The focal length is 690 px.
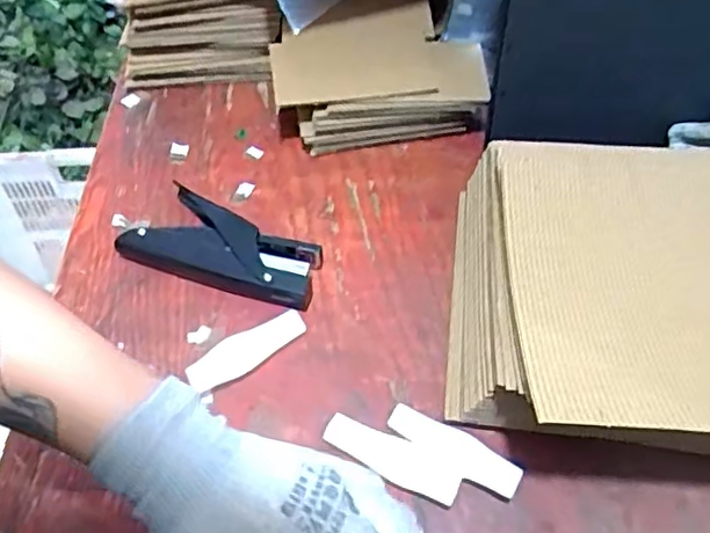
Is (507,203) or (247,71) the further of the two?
(247,71)

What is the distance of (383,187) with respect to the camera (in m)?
0.608

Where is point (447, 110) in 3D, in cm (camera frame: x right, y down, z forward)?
(8.1, -13.7, 60.8)

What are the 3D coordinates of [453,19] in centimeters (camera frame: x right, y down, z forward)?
(9.7, -24.4, 67.9)

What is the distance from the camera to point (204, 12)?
2.126 feet

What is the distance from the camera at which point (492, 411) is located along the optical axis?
1.452 ft

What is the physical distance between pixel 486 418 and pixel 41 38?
181.0cm

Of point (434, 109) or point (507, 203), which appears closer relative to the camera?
point (507, 203)

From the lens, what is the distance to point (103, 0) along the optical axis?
1.936 m

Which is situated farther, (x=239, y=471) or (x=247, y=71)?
(x=247, y=71)

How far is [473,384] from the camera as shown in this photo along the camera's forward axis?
447mm

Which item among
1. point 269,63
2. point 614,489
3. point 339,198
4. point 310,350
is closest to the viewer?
point 614,489

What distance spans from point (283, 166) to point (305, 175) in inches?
1.04

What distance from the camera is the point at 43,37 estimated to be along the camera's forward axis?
185.7cm

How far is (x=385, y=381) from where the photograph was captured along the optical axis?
1.610 ft

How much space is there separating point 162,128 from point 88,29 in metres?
1.479

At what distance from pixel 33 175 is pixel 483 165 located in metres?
1.000

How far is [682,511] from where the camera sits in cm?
43.9

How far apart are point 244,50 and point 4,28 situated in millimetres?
1453

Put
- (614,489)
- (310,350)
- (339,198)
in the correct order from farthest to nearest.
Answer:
1. (339,198)
2. (310,350)
3. (614,489)

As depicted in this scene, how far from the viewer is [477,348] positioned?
1.523 ft

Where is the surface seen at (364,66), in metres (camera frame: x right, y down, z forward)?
(0.009, -0.188, 0.648)

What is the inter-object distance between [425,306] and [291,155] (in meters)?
0.200
